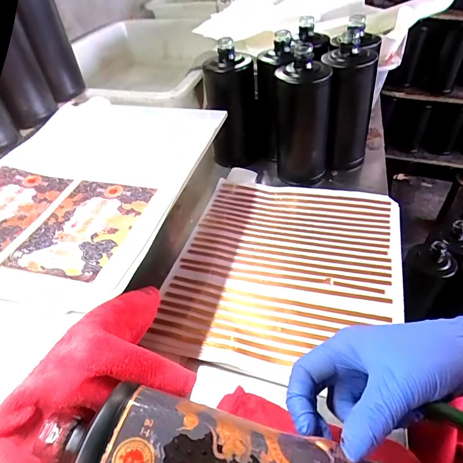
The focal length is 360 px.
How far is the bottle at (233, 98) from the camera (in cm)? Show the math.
Edge pixels: (226, 37), (233, 167)
Actual size ≈ 23.4 cm
Size in the image = sqrt((233 - 226)^2 + (167 - 37)^2) = 130 px
Distance from the camera = focal length * actual size / size in the image = 360 * 23.4 / 130 = 64.8 cm
